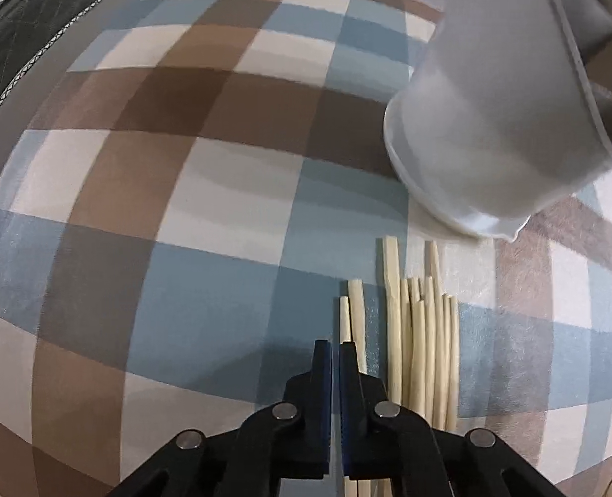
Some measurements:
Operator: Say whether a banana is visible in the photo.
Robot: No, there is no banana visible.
Operator: Find the distance between the holder at (506,112) and the camera. Measure in inches.
Robot: The distance between the lens and the holder at (506,112) is 3.7 in.
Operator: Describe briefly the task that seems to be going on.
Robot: Picking up thin wooden sticks
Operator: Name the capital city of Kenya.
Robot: Nairobi
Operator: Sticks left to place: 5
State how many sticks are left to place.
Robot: 5 sticks
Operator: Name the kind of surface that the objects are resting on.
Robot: A checked tablecloth
